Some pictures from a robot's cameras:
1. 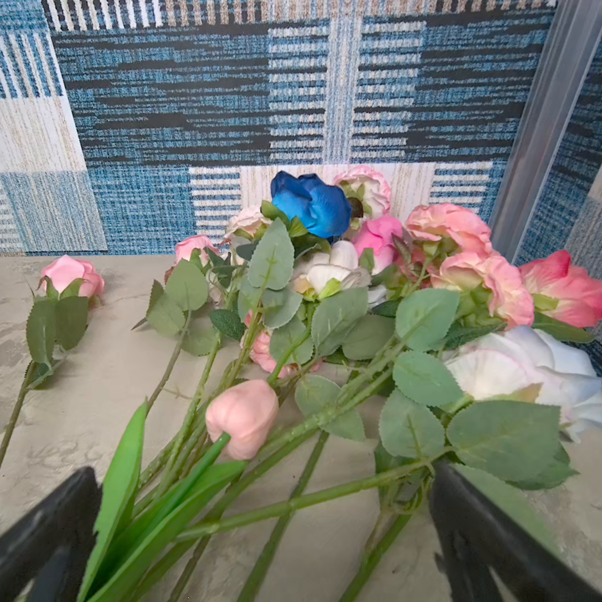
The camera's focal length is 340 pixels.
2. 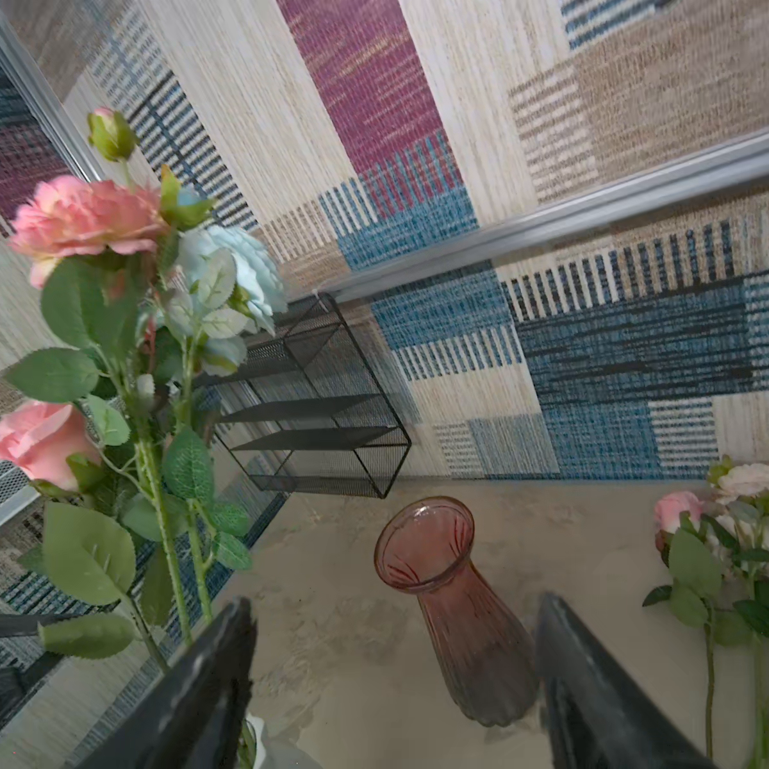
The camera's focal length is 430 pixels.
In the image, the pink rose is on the left.
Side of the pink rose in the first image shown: right.
